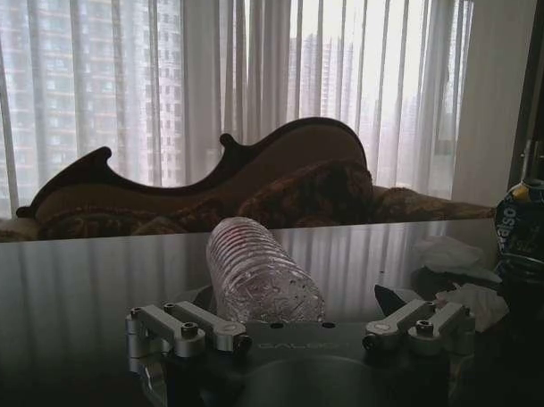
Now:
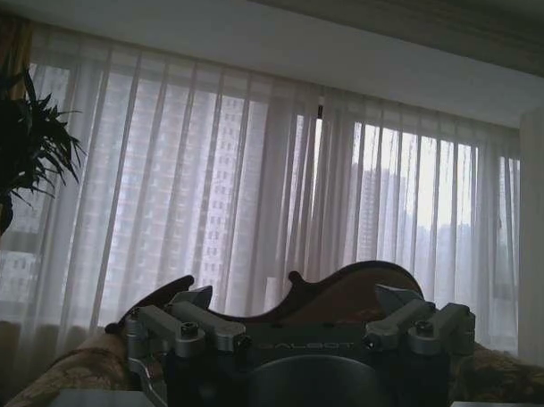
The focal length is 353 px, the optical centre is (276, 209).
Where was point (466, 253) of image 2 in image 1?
[412, 110]
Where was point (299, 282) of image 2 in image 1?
[232, 145]
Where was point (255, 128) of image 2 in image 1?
out of view
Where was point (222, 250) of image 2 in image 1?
[149, 121]
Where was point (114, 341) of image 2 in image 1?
[27, 223]
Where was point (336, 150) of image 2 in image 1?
out of view
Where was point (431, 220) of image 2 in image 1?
[378, 76]
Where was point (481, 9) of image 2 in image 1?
out of view
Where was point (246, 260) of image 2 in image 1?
[177, 130]
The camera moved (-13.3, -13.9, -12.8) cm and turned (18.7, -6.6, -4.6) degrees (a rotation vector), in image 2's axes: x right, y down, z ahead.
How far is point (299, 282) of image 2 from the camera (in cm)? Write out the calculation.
Match in image 1: (232, 145)
Lens distortion: small
Without the rotation = (232, 145) rotated by (-18.7, 6.6, 4.6) degrees = (274, 260)
Parallax in x = 274 - 299 = -25 px
Pixels from centre = 274 - 276 = -2 px
Depth = (focal length × move right - pixels from centre × move ahead) / parallax = (353 × (-13.3) - (-2) × (-12.8)) / (-25) = (-4694.9 - 25.6) / (-25) = -4720.5 / (-25) = 188.8 cm
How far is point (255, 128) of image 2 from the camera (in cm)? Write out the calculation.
Match in image 1: out of view, so can't triangulate
Estimated depth ≈ 256.5 cm
